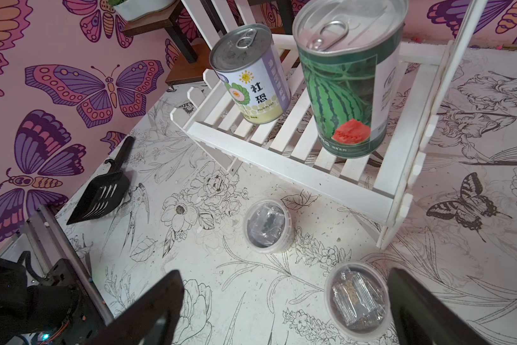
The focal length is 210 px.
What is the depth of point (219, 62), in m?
0.235
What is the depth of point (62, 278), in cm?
41.9
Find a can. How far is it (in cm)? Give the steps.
Location: (244, 58)
Edge pixels: (226, 88), (280, 61)
Size in the image = sqrt((280 - 226)^2 + (88 - 61)^2) = 60 px
Physical size ≈ 6.7 cm
Depth = focal length * physical size / size in the image = 210 * 6.7 / 60 = 23.4 cm
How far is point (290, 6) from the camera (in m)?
0.469
